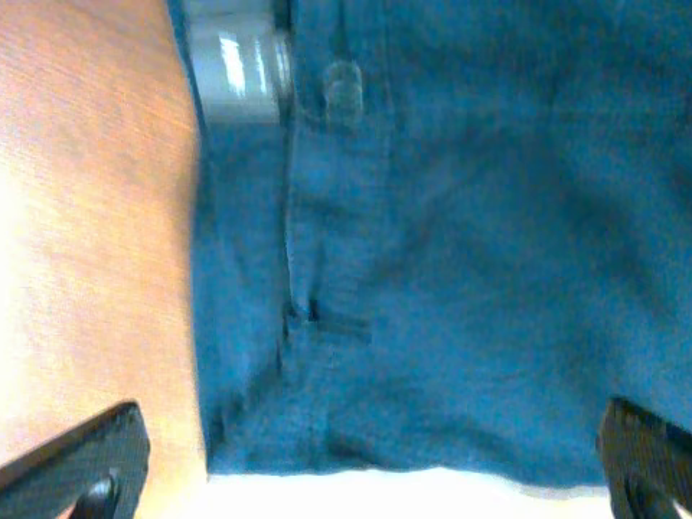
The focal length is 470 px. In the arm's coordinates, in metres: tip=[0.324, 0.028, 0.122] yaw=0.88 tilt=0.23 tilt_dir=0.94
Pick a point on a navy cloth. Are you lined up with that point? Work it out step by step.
Navy cloth: pixel (492, 260)
Spot straight below the gripper: (309, 211)
Offset right in the image ≈ 0.094 m
Offset up in the image ≈ -0.034 m
Image right, in the arm's axes = (cos(yaw), sin(yaw)) = (cos(0.88), sin(0.88)) = (0.637, 0.771)
Image up, in the arm's axes = (-sin(yaw), cos(yaw)) = (-0.771, 0.637)
Move = offset right · image right + offset up · image up = 0.094 · (0.637, 0.771) + (-0.034) · (-0.771, 0.637) = (0.086, 0.051) m
Target = tip + move = (0.324, 0.028) + (0.086, 0.051) = (0.410, 0.079) m
Length of the move = √(0.086² + 0.051²) = 0.100 m
Lined up (within 0.02 m)? 0.100 ≥ 0.02, so no
